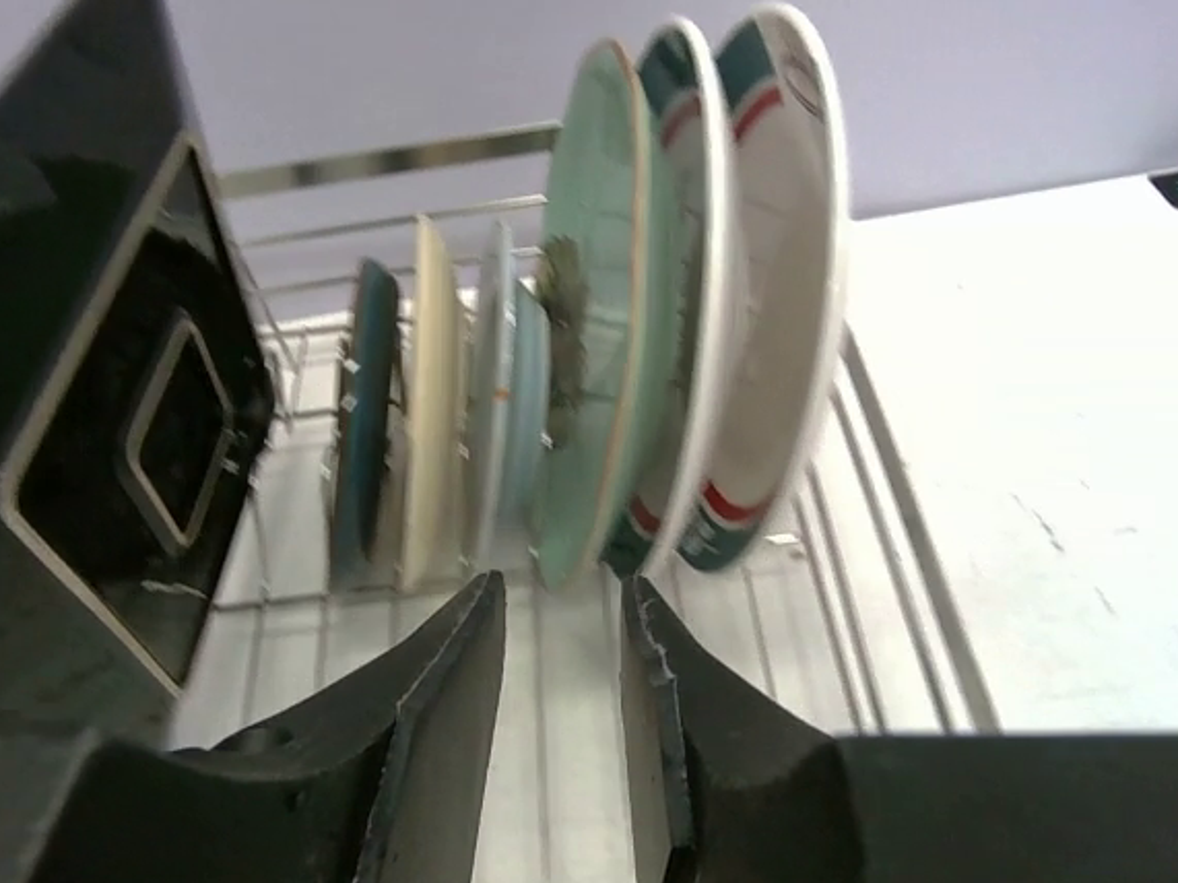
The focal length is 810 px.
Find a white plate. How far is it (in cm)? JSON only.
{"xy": [774, 67], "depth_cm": 26.1}
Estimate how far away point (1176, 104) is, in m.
0.460
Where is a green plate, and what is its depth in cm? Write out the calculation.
Position in the image: (624, 248)
Endpoints: (600, 551), (619, 44)
Apparent size = √((619 - 600)² + (551 - 44)²) = 507 px
Physical size ≈ 15.6 cm
Distance from the camera = focal length × physical size / apparent size = 810 × 15.6 / 507 = 24.9 cm
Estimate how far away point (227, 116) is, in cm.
40.2
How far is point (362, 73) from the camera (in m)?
0.395
